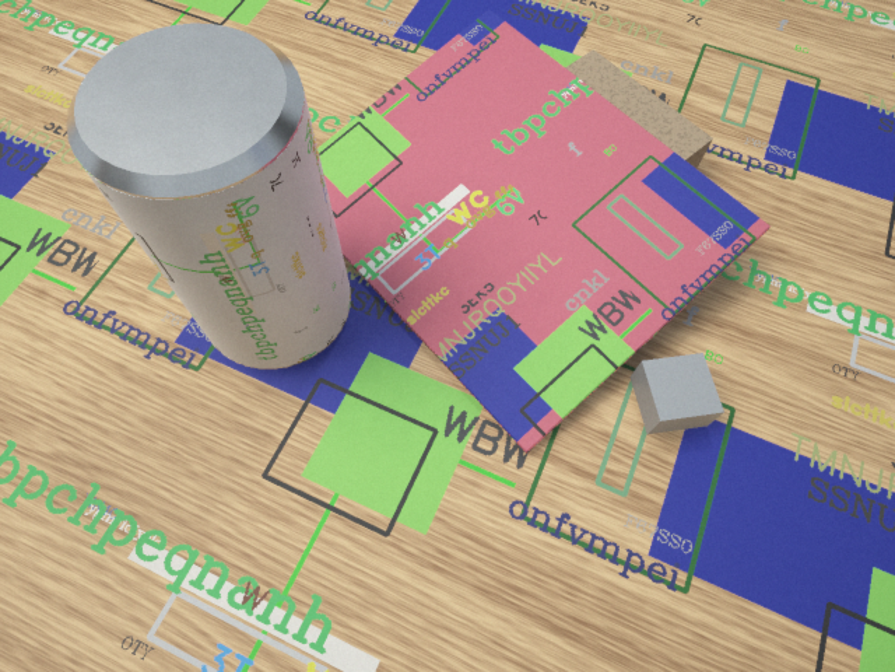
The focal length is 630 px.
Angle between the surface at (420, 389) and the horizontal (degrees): 0
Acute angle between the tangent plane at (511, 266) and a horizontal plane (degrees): 12
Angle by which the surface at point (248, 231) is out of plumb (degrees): 0
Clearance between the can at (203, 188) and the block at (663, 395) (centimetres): 12.6
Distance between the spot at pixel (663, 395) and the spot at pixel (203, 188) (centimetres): 18.4
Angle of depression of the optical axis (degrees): 64
